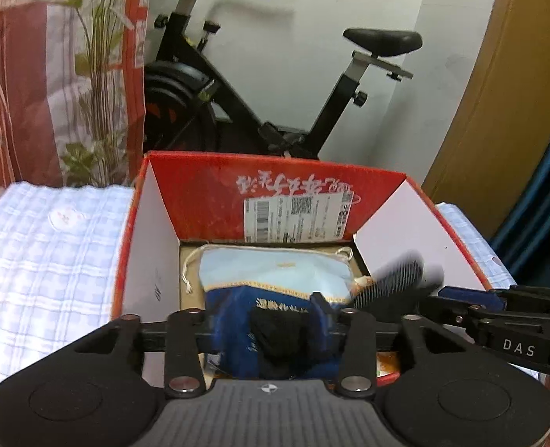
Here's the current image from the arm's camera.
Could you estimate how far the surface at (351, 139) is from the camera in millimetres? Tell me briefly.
Along the camera's viewing axis, the surface at (351, 139) is 1223 millimeters out.
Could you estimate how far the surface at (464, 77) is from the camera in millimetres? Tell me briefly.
Along the camera's viewing axis, the surface at (464, 77) is 592 millimeters out.
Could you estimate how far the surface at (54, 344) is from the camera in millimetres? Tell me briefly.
Along the camera's viewing axis, the surface at (54, 344) is 209 millimeters out.
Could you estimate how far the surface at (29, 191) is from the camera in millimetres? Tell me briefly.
Along the camera's viewing axis, the surface at (29, 191) is 352 millimeters out.
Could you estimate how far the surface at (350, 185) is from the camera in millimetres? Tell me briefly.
Along the camera's viewing axis, the surface at (350, 185) is 325 millimeters out.
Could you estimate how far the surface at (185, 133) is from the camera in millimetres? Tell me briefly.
Along the camera's viewing axis, the surface at (185, 133) is 950 millimeters out.
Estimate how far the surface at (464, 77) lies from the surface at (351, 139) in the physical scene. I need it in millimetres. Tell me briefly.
The 3D distance between the surface at (351, 139) and the surface at (464, 77) comes to 656 millimeters.
